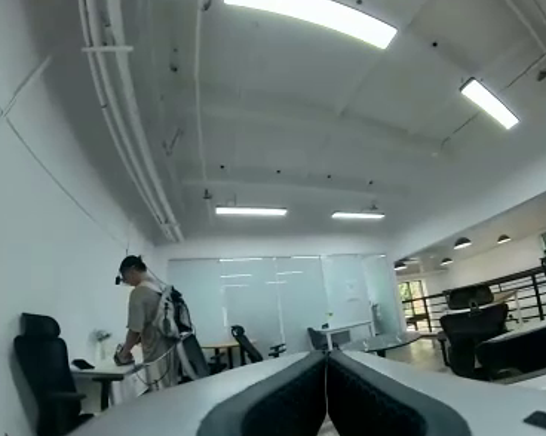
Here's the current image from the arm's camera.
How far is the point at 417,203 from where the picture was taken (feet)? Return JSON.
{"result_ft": 15.1}
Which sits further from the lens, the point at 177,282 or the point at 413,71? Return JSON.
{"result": "point at 177,282"}
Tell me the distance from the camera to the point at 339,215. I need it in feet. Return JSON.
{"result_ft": 13.8}
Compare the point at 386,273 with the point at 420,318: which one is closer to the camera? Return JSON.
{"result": "point at 420,318"}
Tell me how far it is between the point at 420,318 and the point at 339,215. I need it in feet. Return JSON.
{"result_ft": 10.8}
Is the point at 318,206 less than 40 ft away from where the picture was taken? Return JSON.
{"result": true}
